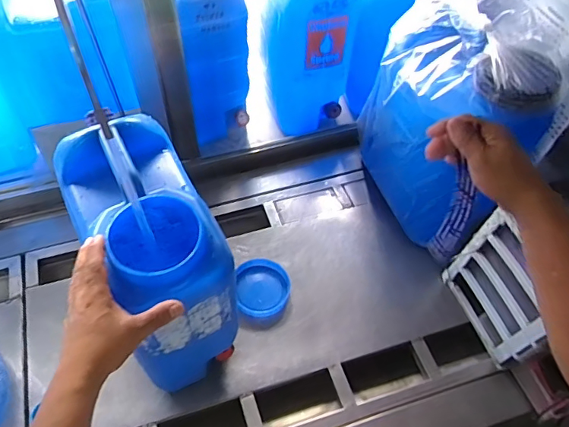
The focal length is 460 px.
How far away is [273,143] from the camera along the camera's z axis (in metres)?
1.162

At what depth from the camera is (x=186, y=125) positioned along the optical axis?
979 millimetres

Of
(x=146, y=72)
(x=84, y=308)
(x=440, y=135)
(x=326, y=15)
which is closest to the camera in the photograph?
(x=84, y=308)

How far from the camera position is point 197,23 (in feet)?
2.847

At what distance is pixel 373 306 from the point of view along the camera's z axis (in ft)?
2.979

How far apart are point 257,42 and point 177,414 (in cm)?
86.7

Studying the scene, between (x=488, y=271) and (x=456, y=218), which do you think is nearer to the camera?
(x=456, y=218)

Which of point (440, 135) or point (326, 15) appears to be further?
point (326, 15)

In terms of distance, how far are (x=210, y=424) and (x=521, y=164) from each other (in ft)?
2.327

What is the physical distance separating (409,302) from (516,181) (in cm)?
49.8

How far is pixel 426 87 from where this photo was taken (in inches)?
29.22

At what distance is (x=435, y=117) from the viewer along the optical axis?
75.4 centimetres

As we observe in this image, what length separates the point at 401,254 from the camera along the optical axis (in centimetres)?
97.7

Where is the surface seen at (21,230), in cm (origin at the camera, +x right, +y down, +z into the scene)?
(-58.5, 3.8, 99.0)

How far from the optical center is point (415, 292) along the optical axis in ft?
3.076

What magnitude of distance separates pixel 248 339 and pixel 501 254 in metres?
0.465

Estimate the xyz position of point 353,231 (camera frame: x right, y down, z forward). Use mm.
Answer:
(151, 40, 1008)

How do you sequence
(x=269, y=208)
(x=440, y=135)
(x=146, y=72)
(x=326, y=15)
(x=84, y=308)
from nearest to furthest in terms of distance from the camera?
1. (x=84, y=308)
2. (x=440, y=135)
3. (x=146, y=72)
4. (x=326, y=15)
5. (x=269, y=208)

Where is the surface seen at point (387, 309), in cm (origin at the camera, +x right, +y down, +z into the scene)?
(20.2, 19.0, 90.9)

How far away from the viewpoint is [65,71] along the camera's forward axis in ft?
2.939

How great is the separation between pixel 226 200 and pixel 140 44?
0.388 metres

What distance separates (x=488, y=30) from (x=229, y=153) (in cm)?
62.1

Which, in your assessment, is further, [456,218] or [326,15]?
[326,15]
